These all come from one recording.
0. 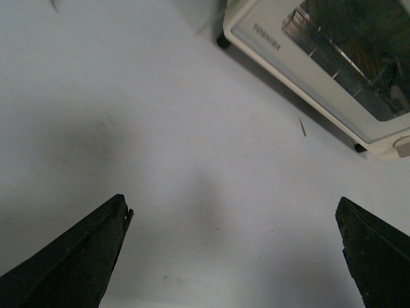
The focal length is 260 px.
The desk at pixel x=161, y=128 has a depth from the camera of 20.9 cm.
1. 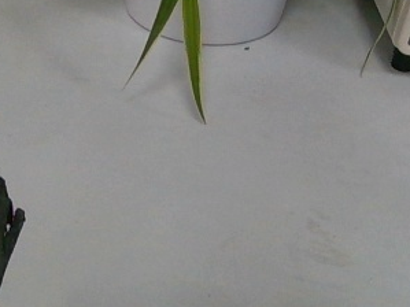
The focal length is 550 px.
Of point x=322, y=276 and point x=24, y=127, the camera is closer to point x=322, y=276.
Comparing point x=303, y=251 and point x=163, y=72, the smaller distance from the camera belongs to point x=303, y=251.
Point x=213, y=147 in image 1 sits 33.3 cm from the camera.
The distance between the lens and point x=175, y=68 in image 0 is 24.6 cm.
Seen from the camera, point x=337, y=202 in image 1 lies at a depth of 30.8 cm.
